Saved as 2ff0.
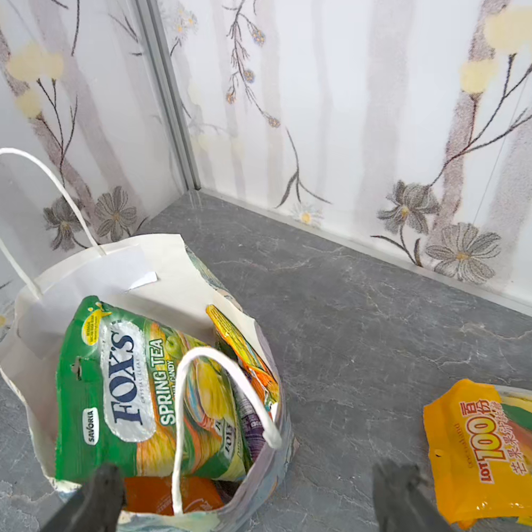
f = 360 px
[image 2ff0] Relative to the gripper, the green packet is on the left.
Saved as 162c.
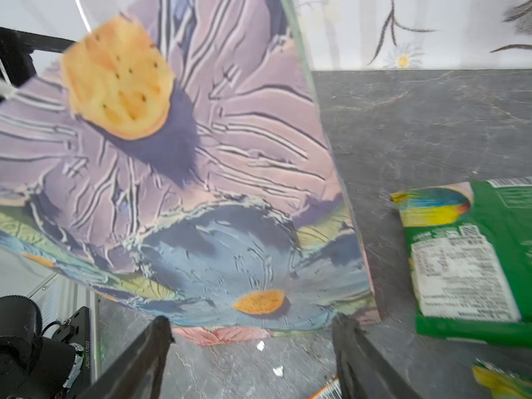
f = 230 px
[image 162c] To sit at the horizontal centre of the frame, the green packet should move left.
